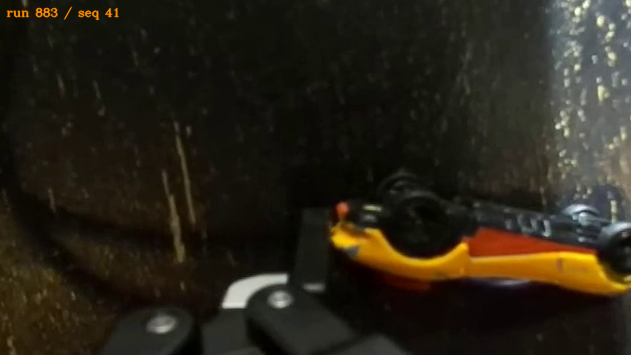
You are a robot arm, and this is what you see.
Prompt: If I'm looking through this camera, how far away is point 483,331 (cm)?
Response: 17.6 centimeters

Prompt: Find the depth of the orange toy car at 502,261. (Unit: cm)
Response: 14.8 centimeters

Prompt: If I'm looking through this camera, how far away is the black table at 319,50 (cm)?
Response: 16.8 centimeters

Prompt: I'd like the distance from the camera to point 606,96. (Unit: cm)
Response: 16.8 centimeters

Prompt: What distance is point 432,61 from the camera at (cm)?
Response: 16.8 centimeters

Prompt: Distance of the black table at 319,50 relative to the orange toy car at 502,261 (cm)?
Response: 6.5 centimeters

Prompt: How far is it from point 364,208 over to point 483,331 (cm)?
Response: 4.9 centimeters

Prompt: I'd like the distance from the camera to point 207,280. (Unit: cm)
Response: 17.6 centimeters

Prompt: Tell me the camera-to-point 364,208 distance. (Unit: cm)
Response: 15.8 centimeters

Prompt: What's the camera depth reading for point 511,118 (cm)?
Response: 16.9 centimeters

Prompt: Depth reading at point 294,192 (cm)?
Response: 17.3 centimeters

